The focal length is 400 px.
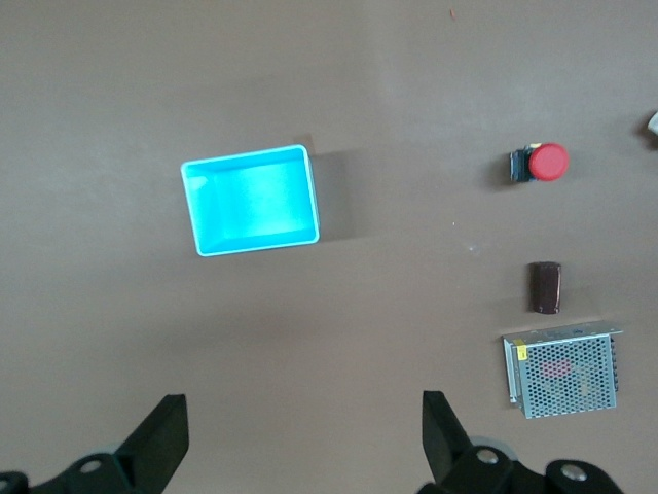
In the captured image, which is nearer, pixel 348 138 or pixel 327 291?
pixel 348 138

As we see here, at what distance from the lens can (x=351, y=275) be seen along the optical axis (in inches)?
20.80

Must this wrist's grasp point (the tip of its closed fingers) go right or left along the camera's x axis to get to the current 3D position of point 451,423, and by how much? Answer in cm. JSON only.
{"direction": "right", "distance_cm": 4.8}

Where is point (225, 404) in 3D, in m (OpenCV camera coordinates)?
(-0.155, 0.223, 0.577)

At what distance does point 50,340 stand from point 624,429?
0.819 meters

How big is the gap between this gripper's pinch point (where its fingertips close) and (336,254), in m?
0.366

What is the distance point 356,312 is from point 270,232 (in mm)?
156

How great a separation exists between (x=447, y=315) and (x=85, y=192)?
20.29 inches

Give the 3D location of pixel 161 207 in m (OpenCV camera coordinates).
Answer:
(-0.229, -0.059, 0.533)

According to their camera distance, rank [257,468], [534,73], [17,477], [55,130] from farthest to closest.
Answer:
[257,468], [55,130], [534,73], [17,477]

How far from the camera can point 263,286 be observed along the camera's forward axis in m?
0.541

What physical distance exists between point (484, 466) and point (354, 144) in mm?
441

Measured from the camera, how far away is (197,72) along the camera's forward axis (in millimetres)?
499

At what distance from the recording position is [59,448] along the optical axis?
614 millimetres

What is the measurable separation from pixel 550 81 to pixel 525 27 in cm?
6.9

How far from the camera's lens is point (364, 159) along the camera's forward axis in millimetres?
501

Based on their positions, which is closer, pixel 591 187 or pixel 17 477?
pixel 17 477

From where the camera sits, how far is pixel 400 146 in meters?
0.495

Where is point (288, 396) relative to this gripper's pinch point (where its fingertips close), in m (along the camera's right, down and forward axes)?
(-0.052, 0.145, 0.402)

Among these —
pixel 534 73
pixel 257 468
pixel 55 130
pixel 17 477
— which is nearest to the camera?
pixel 17 477

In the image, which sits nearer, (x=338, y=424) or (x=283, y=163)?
(x=283, y=163)

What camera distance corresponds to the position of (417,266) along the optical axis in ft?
1.704

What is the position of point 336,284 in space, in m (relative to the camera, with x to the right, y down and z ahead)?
(0.006, 0.044, 0.532)

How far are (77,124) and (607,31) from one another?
662 mm

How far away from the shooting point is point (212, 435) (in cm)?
58.8

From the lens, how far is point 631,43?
0.455 meters

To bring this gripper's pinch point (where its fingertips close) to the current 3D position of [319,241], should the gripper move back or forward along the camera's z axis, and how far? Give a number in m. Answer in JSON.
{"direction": "forward", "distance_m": 0.360}
